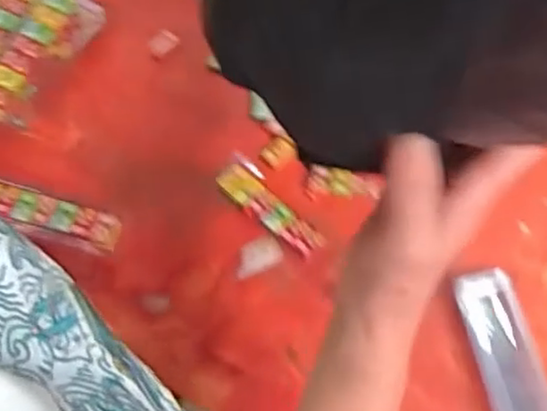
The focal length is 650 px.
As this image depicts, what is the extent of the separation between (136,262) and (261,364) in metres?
0.133

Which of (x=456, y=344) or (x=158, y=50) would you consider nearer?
(x=456, y=344)

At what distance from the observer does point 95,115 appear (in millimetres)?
600

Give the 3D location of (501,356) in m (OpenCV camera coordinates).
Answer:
(0.183, 0.121, 0.524)

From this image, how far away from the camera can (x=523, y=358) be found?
518 millimetres

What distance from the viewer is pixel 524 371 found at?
515mm

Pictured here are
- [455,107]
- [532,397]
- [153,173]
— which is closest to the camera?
[455,107]

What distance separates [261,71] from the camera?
0.271m

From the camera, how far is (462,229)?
30.2 centimetres

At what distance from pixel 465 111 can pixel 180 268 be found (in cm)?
35.0

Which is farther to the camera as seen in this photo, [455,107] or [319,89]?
[319,89]

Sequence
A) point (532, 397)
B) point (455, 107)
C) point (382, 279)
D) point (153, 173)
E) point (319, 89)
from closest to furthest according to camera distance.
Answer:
point (455, 107), point (319, 89), point (382, 279), point (532, 397), point (153, 173)

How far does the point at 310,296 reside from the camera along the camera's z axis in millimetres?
546

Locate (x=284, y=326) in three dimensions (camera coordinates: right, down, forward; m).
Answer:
(0.009, 0.100, 0.539)

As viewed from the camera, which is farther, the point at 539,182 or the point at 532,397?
the point at 539,182

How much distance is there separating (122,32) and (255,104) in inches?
5.96

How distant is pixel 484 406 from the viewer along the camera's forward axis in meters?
0.518

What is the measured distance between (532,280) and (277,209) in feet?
0.743

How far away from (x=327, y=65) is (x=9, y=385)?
170 mm

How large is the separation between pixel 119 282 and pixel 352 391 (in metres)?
0.274

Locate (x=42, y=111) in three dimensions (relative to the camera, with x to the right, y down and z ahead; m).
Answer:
(-0.212, -0.086, 0.596)

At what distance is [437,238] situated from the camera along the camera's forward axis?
0.296 meters

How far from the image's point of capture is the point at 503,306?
53.3cm
